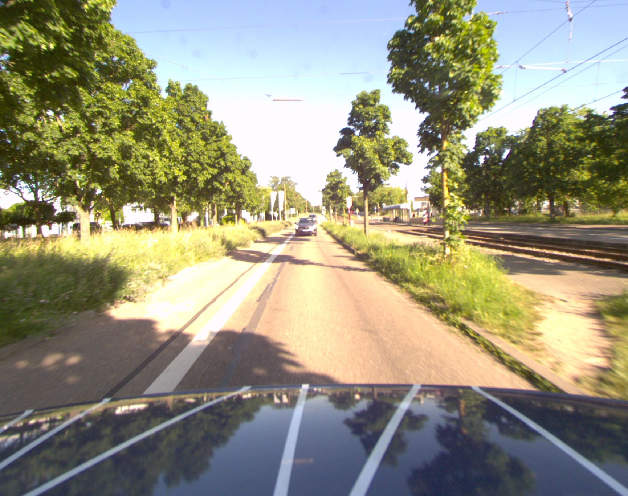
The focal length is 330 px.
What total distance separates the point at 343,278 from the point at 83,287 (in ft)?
19.0

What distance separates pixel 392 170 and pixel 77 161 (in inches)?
619

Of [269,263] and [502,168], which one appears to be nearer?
[269,263]

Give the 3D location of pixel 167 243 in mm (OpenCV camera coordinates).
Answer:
(-4644, -161, 10359)

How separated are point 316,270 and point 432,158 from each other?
4.82 metres

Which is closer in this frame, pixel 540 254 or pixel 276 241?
pixel 540 254

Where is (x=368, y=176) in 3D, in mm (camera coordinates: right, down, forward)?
(2515, -3399, 15389)

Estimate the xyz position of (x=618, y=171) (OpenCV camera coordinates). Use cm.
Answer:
(2446, -624, 2683)

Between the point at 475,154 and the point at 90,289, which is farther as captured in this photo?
the point at 475,154

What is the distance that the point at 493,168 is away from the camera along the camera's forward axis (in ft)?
153

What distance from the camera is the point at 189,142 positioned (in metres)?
24.4

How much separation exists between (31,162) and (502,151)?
5155cm

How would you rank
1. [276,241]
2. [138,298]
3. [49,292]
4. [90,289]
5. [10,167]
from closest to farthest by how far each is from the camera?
[49,292]
[90,289]
[138,298]
[10,167]
[276,241]

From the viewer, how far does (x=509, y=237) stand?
20.6 meters

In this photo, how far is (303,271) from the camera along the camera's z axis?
33.5ft

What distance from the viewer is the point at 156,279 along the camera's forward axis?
689cm

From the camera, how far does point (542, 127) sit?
36935mm

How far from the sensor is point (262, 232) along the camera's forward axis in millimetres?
26238

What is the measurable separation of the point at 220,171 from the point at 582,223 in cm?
3430

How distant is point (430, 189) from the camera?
231 ft

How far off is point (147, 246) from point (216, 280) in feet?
7.37

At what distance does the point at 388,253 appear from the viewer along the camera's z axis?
1167 cm

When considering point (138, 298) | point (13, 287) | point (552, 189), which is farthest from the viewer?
point (552, 189)
